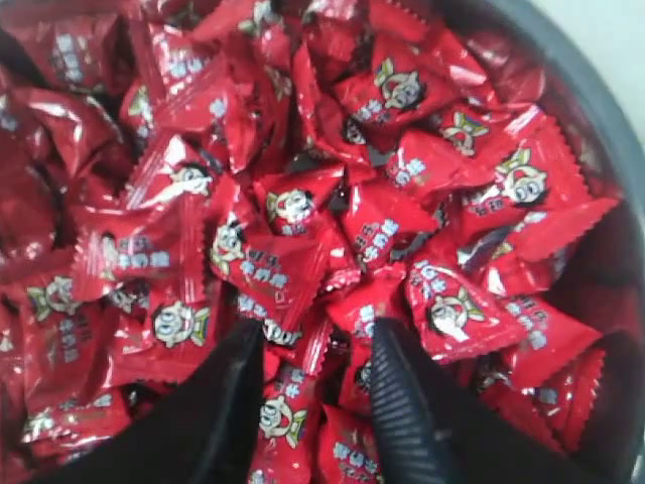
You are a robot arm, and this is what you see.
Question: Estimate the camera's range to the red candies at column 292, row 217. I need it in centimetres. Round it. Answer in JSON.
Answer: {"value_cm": 15}

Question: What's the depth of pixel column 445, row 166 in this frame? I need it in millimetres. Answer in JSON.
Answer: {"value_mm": 147}

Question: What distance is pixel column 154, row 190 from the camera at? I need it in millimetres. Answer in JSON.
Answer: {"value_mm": 148}

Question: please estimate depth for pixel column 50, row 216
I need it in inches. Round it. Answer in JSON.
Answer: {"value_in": 6}

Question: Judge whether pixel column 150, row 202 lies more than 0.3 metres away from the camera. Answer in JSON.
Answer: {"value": false}

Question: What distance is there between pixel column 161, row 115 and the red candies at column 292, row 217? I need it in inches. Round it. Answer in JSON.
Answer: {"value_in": 2}

